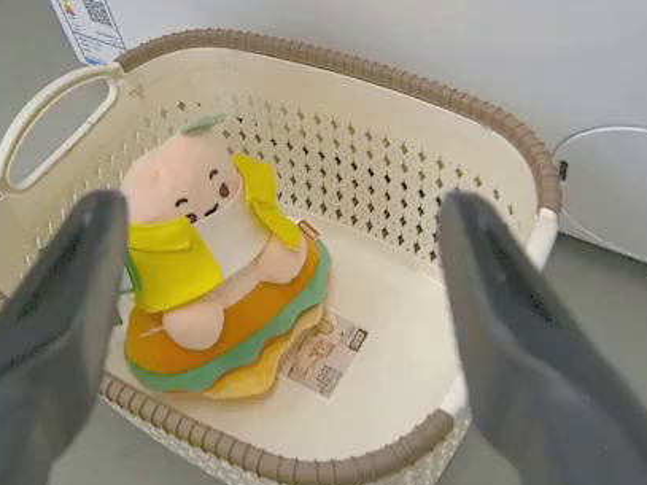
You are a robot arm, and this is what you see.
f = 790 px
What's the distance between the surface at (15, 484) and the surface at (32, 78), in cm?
Close to 75.4 centimetres.
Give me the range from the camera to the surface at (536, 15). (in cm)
About 39.8 centimetres from the camera.
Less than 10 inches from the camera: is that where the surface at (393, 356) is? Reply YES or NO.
NO.
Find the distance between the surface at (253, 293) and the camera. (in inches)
That's 18.5 inches.
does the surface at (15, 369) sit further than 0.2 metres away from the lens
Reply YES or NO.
NO.
